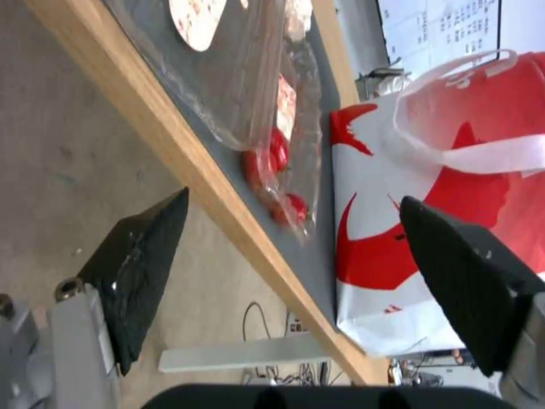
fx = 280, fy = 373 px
Question: Compute the depth of the tray @ (x=256, y=84) in camera coordinates.
A: 0.13 meters
B: 0.22 meters
Answer: B

Question: I'd like the distance from the camera to the point at (x=256, y=82).
A: 0.05 meters
B: 0.11 meters
C: 0.03 meters
D: 0.22 meters
Answer: D

Question: distance camera the point at (x=444, y=34)
A: 0.82 meters
B: 1.47 meters
C: 0.45 meters
D: 2.66 meters
Answer: D

